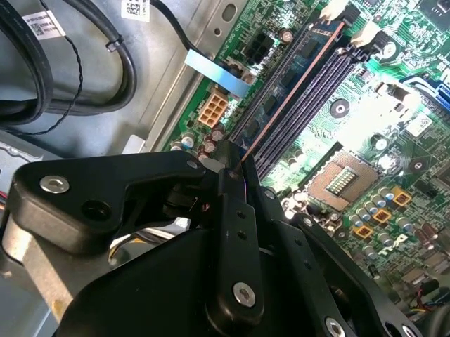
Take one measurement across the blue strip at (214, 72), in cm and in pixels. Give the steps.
Physical span ~ 3.6 cm
Edges: (187, 55), (247, 93)
Apparent span = sqrt((247 - 187)**2 + (93 - 55)**2) = 71 px
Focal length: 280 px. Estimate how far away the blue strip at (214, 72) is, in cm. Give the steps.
Distance from the camera = focal length * physical span / apparent span = 280 * 3.6 / 71 = 14.2 cm
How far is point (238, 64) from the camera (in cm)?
15.2
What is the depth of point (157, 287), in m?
0.063
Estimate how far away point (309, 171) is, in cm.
19.2
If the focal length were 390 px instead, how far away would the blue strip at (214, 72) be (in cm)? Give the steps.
Distance from the camera = focal length * physical span / apparent span = 390 * 3.6 / 71 = 19.8 cm
